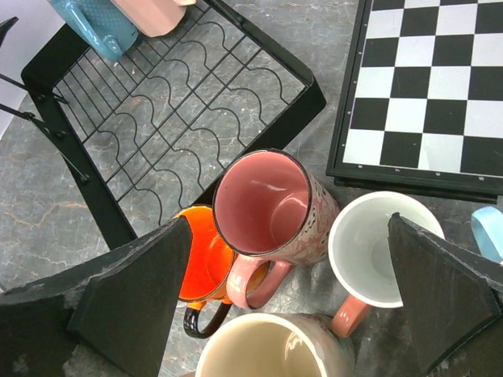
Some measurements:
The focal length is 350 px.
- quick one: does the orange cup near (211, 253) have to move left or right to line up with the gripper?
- Right
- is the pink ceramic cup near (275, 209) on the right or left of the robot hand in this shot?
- Left
